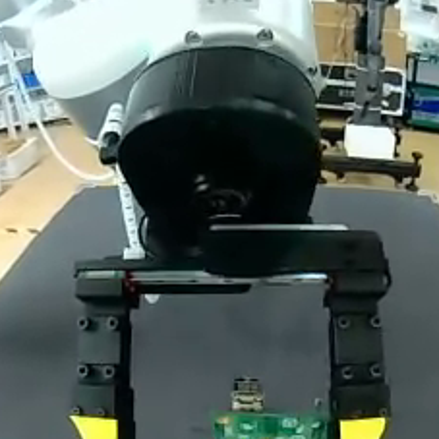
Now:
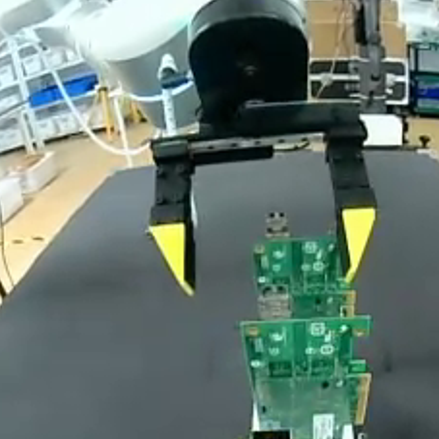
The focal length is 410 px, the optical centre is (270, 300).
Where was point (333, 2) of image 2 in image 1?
[336, 6]
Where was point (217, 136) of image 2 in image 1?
[169, 267]
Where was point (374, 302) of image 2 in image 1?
hidden
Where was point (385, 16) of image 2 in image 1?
[388, 24]
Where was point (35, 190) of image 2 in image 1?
[15, 176]
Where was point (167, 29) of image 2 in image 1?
[121, 62]
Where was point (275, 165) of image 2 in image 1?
hidden
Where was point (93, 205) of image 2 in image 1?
[53, 232]
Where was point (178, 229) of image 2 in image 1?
[108, 418]
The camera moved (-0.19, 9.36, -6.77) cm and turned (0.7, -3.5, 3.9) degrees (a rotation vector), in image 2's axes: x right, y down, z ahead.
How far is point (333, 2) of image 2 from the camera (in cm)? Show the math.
Same point in image 1: (336, 6)
Lens distortion: too large to triangulate
Estimated depth: about 260.5 cm
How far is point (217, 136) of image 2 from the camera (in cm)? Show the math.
Same point in image 1: (169, 267)
Lens distortion: too large to triangulate
Estimated depth: about 24.3 cm
